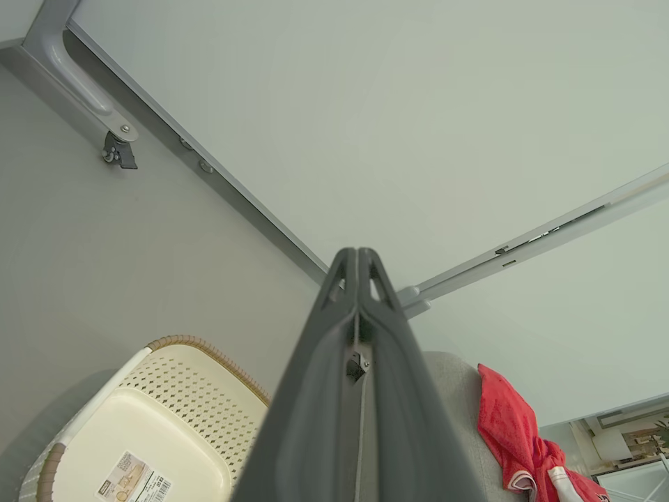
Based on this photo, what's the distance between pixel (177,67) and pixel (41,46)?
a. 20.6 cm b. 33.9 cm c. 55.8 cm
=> a
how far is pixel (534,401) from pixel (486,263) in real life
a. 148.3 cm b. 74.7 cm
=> b
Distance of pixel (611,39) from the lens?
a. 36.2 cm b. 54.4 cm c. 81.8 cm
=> b
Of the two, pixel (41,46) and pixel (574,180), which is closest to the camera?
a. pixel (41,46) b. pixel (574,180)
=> a
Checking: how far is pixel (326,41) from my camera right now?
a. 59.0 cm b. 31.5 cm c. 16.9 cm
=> a
